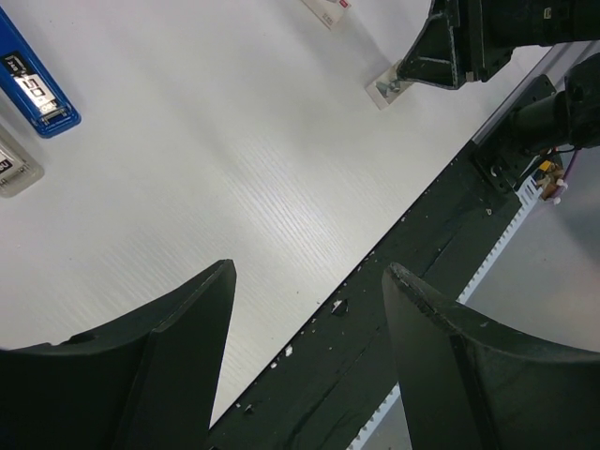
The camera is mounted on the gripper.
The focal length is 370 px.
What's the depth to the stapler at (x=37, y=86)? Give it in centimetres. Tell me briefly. The stapler at (x=37, y=86) sits about 24.5 centimetres away.
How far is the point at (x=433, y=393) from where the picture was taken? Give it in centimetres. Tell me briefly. That's 9.0 centimetres.
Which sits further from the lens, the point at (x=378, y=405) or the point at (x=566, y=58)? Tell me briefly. That's the point at (x=566, y=58).
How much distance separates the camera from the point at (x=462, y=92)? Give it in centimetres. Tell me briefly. It's roughly 45.6 centimetres from the lens.
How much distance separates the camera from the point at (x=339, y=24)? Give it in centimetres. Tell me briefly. 39.1 centimetres, roughly.
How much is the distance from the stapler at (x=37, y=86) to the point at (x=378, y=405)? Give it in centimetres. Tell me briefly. Estimated: 39.4 centimetres.
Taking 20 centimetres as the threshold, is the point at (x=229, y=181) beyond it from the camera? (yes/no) yes
